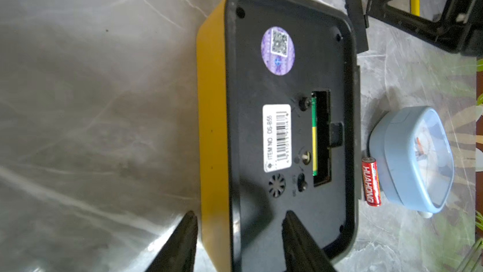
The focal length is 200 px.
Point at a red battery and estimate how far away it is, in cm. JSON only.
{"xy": [371, 179], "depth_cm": 20.4}
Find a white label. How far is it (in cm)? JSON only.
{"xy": [276, 113], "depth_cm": 10.1}
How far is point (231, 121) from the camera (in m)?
0.083
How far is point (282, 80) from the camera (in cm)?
10.3
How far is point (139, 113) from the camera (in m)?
0.102
